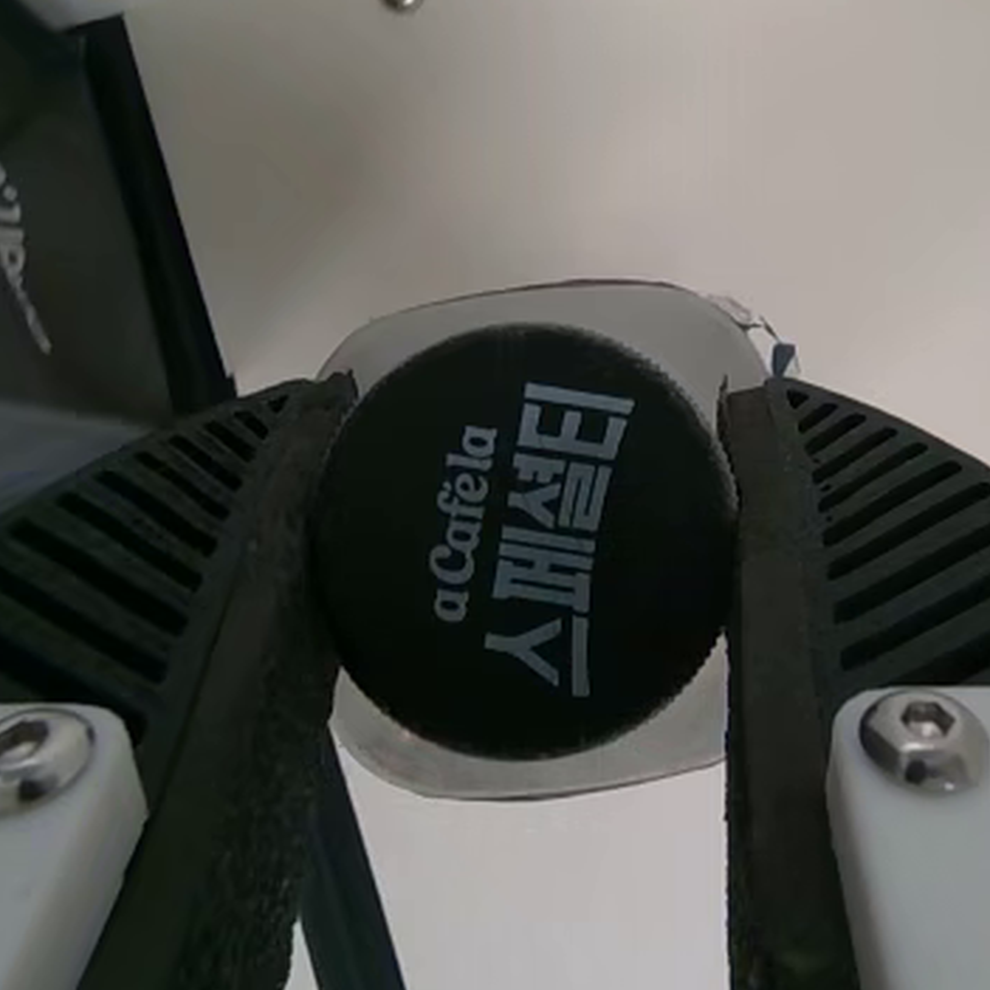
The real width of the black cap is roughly 0.03 m.
